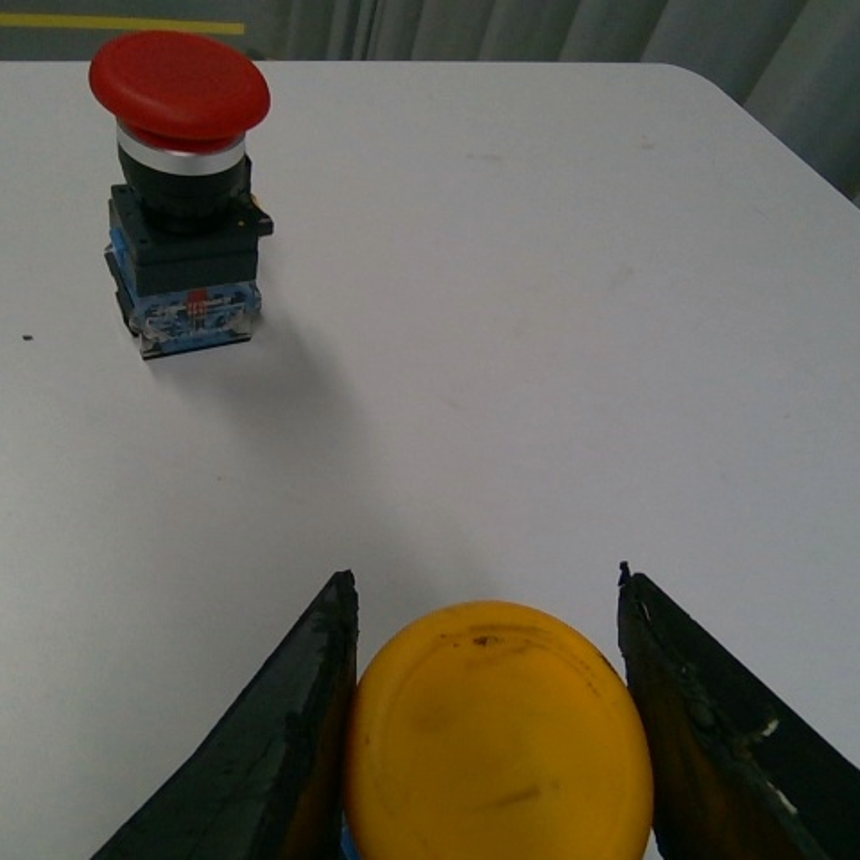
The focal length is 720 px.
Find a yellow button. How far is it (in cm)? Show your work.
Location: (498, 742)
Endpoints: (350, 730), (644, 730)
Size in pixels = 644 - 350 = 294 px
Real size ≈ 3.3 cm
Distance = focal length × real size / size in pixels = 720 × 3.3 / 294 = 8.1 cm
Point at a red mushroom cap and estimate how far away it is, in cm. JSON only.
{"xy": [180, 86], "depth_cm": 15.3}
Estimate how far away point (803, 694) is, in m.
0.196
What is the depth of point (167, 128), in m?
0.150
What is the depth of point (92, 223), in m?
0.227
